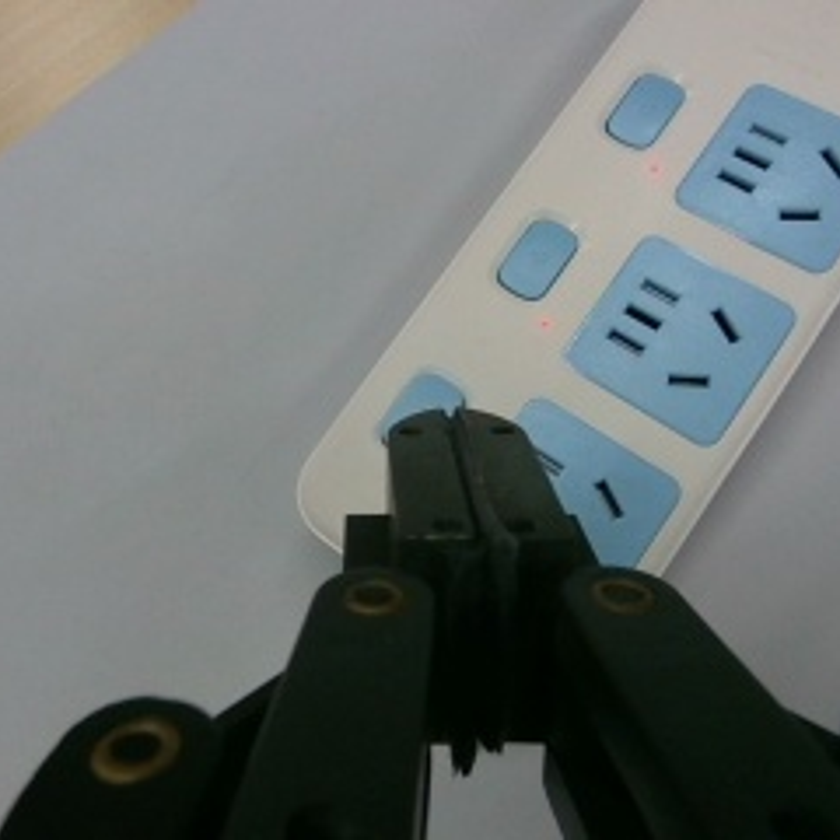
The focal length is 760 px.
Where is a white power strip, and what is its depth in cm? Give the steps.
Position in the image: (617, 323)
Opposite edges: (508, 186), (786, 380)
Size in pixels = sqrt((786 - 508)**2 + (380 - 186)**2) = 339 px
True size ~ 7.0 cm
Depth = focal length * true size / size in pixels = 760 * 7.0 / 339 = 15.7 cm
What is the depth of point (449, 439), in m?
0.115
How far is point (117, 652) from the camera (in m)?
0.186
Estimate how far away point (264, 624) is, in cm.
18.1
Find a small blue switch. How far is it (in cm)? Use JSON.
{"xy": [638, 120], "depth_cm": 16.6}
